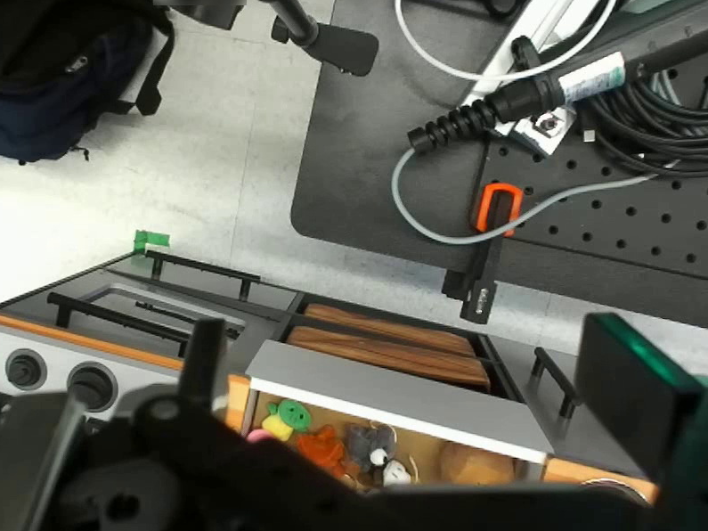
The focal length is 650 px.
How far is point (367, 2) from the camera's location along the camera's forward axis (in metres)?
0.63

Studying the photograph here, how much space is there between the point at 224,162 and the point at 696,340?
0.96 m

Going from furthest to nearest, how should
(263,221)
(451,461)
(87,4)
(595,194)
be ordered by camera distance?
(263,221), (87,4), (451,461), (595,194)

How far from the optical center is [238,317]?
3.036 feet

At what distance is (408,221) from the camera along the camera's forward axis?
2.161 ft

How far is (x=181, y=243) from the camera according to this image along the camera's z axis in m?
1.28

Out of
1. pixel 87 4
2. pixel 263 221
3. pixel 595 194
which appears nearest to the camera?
pixel 595 194

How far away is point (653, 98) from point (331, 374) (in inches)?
17.43

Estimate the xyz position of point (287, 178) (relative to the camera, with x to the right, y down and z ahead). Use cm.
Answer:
(-12.9, -16.5, 124.1)

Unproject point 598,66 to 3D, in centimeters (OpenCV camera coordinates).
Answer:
(20.1, -16.4, 56.0)

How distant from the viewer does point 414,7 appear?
0.62 m

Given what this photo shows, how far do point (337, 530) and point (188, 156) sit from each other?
48.49 inches

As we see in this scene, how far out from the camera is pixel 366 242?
0.69 meters

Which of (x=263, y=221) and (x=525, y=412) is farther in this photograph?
(x=263, y=221)

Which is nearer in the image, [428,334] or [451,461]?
[451,461]

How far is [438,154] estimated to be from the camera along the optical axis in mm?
653

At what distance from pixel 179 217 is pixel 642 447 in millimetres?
1208

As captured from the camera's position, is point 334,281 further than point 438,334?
Yes

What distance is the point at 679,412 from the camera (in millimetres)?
129

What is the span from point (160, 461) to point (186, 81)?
1.22 m

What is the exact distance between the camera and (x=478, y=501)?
0.10 meters

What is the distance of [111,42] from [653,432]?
44.07 inches

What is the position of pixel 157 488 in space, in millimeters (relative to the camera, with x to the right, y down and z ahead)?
(-30, 34, 98)
